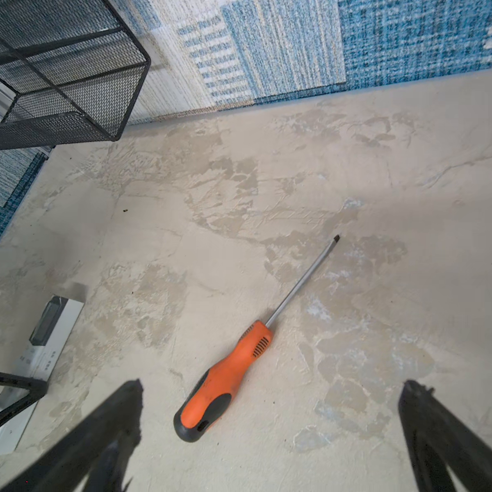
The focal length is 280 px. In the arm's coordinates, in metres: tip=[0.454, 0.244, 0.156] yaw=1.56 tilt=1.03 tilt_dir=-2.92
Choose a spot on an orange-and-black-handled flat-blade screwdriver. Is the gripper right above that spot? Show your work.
Orange-and-black-handled flat-blade screwdriver: at (213, 393)
Spot straight below the gripper: (333, 406)
Offset right in the picture ≈ -0.086 m
Offset up in the picture ≈ 0.009 m
Picture right, in the arm's axes = (cos(yaw), sin(yaw)) = (cos(1.56), sin(1.56)) = (0.011, 1.000)
Picture up, in the arm's axes = (-sin(yaw), cos(yaw)) = (-1.000, 0.011)
Move = offset right * picture right + offset up * picture up = -0.086 * (0.011, 1.000) + 0.009 * (-1.000, 0.011) = (-0.010, -0.086) m
New position = tip + move = (0.454, 0.244) + (-0.010, -0.086) = (0.444, 0.158) m
Distance to move = sqrt((-0.010)^2 + (-0.086)^2) = 0.087 m
Lined up (within 0.02 m)? 0.087 >= 0.02, so no
